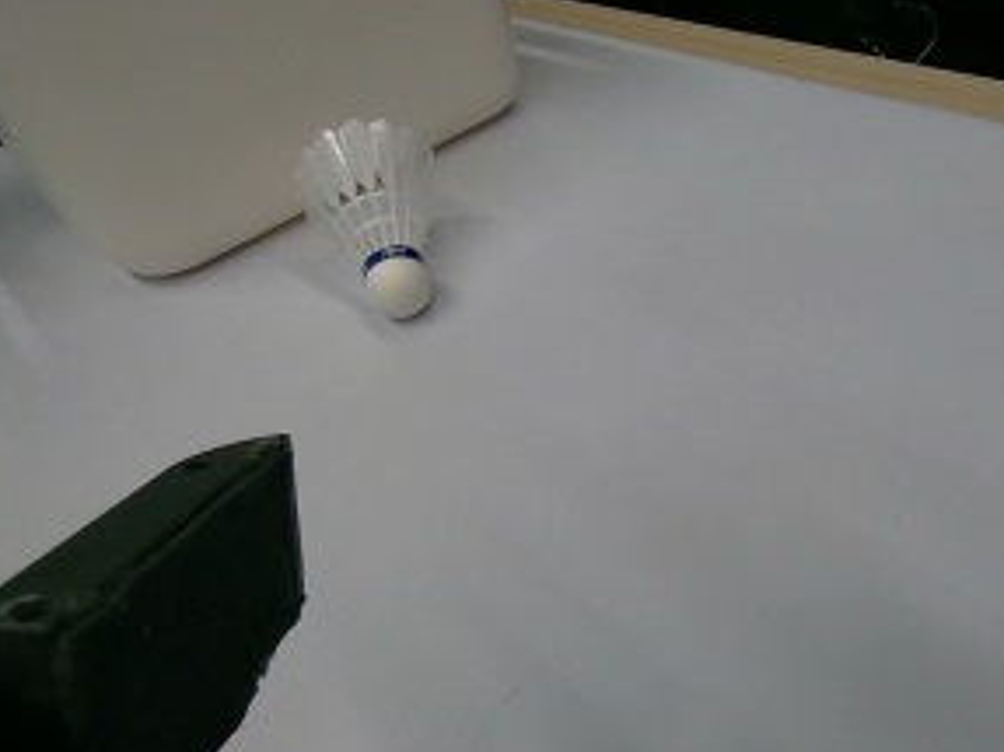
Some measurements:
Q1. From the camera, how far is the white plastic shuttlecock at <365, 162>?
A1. It's 311 mm away.

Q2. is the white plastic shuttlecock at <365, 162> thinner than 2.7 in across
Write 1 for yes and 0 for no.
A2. 1

